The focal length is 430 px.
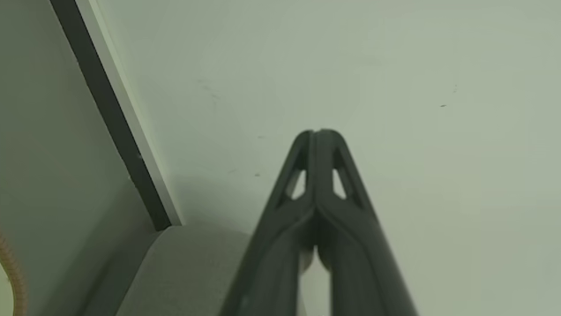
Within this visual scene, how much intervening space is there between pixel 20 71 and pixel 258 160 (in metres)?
0.39

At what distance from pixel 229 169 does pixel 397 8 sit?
0.41 m

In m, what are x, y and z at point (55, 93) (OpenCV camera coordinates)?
(-0.360, -0.105, 0.703)

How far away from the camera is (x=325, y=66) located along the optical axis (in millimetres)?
653

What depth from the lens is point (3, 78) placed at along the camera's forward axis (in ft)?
2.01

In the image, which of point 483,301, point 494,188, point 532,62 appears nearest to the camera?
point 532,62

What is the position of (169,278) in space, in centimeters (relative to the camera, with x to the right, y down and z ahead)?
(-18.1, 20.0, 74.0)

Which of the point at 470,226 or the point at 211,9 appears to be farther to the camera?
the point at 470,226

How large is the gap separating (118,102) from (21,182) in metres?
0.19

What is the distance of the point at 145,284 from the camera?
734mm

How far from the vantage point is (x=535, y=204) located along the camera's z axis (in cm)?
71.8

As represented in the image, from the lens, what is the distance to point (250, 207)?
0.85m

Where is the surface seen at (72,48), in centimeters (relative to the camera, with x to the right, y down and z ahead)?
(-32.6, -17.3, 68.3)

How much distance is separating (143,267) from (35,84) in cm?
34.7

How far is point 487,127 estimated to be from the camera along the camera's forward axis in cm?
66.6

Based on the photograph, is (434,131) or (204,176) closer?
(434,131)

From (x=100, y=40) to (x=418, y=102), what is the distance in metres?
0.51

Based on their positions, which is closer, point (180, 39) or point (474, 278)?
point (180, 39)

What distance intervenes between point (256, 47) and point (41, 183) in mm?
395

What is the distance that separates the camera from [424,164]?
72.2 centimetres

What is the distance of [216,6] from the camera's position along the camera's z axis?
61.3 cm

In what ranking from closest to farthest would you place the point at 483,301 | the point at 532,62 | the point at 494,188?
the point at 532,62 < the point at 494,188 < the point at 483,301

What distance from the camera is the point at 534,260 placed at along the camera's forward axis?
0.78 meters
